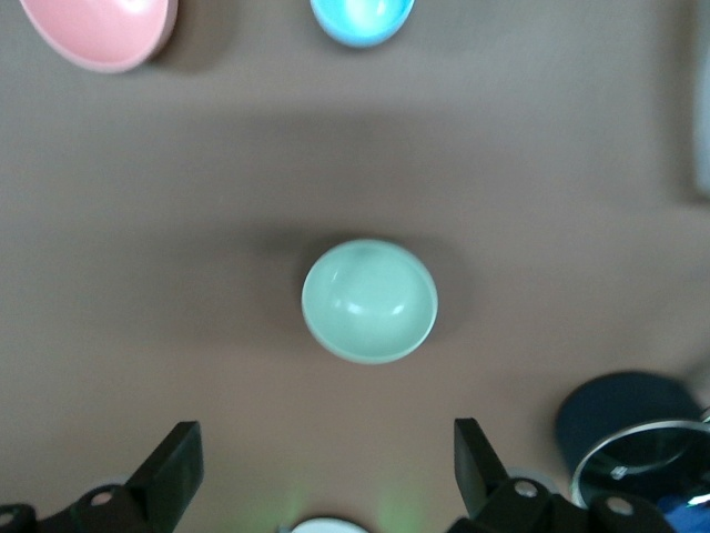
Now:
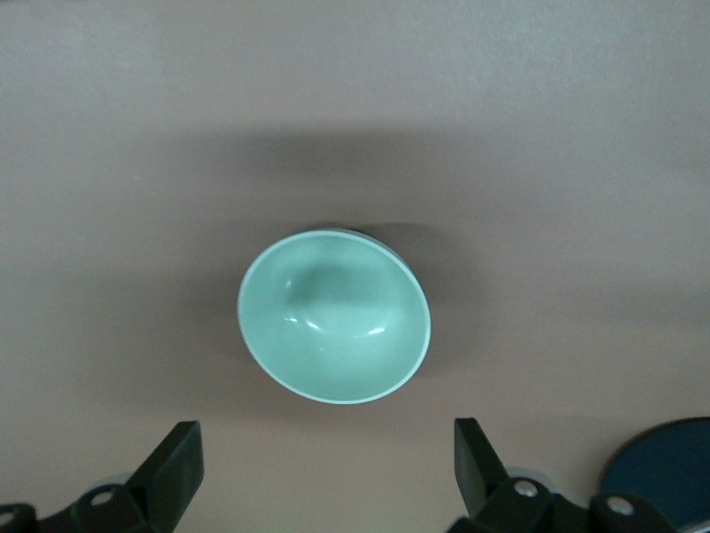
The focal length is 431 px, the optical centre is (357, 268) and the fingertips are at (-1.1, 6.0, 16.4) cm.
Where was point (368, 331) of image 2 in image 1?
[390, 312]
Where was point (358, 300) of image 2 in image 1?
[384, 289]
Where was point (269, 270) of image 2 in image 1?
[323, 268]
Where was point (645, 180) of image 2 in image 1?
[583, 206]
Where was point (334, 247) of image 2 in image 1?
[370, 252]
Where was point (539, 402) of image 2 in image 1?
[512, 361]
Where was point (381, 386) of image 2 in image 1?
[398, 349]
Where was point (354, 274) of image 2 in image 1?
[382, 271]
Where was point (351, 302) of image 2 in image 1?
[378, 291]
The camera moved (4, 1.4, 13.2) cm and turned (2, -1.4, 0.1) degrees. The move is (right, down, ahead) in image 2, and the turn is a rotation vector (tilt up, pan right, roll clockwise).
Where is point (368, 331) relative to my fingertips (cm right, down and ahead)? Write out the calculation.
Match in image 1: (390, 312)
Lens distortion: small
Without the rotation = (390, 312) rotated by (-2, 1.4, -0.1) degrees = (401, 327)
Disparity in x = 401 - 368 = 33 px
Pixels from centre = 401 - 357 = 44 px
Depth = (focal length × move right - pixels from centre × move ahead) / disparity = (431 × 4 - 44 × 13.2) / 33 = (1724 - 580.8) / 33 = 1143.2 / 33 = 34.6 cm
Right of the camera = (x - centre x) × depth / focal length = (368 - 357) × 34.6 / 431 = 0.9 cm
Down from the camera = (y - centre y) × depth / focal length = (331 - 268) × 34.6 / 431 = 5.1 cm
Offset = (right, down, depth) - fingertips = (0.9, 5.1, 34.6) - (-1.1, 6.0, 16.4) = (2.0, -0.9, 18.2) cm
If I closed now, would that point be between the fingertips? no
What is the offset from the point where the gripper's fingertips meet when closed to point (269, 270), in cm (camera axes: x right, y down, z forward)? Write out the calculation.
Match in image 1: (323, 268)
Lens distortion: small
Without the rotation = (323, 268) rotated by (-2, 1.4, -0.1) degrees = (334, 283)
Disparity in x = 334 - 269 = 65 px
Pixels from centre = 334 - 357 = -23 px
Depth = (focal length × move right - pixels from centre × move ahead) / disparity = (431 × 4 - (-23) × 13.2) / 65 = (1724 - (-303.6)) / 65 = 2027.6 / 65 = 31.2 cm
Right of the camera = (x - centre x) × depth / focal length = (269 - 357) × 31.2 / 431 = -6.4 cm
Down from the camera = (y - centre y) × depth / focal length = (270 - 268) × 31.2 / 431 = 0.1 cm
Offset = (right, down, depth) - fingertips = (-6.4, 0.1, 31.2) - (-1.1, 6.0, 16.4) = (-5.3, -5.9, 14.8) cm
If I closed now, would that point be between the fingertips? no
